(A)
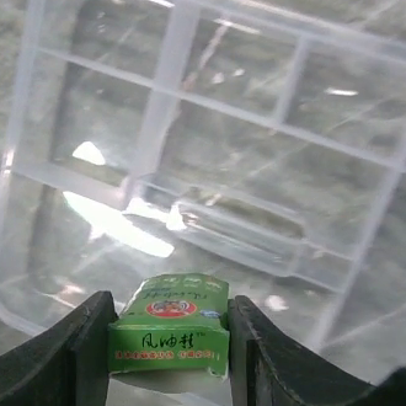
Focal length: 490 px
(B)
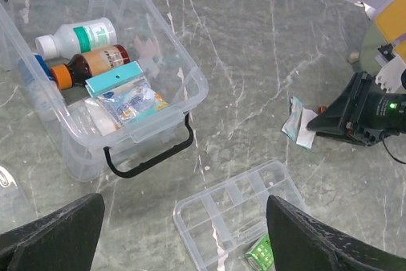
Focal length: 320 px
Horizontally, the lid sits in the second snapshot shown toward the left.
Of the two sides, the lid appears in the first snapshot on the right.
